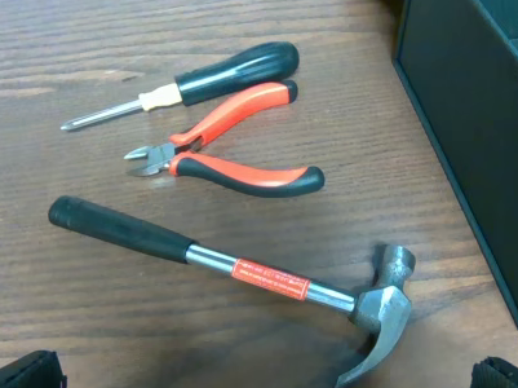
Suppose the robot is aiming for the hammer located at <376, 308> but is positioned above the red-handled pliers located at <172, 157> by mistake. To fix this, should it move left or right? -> right
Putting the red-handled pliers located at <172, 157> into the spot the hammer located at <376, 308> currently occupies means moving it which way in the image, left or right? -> right
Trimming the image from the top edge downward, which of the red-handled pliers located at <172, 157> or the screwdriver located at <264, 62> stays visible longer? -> the red-handled pliers
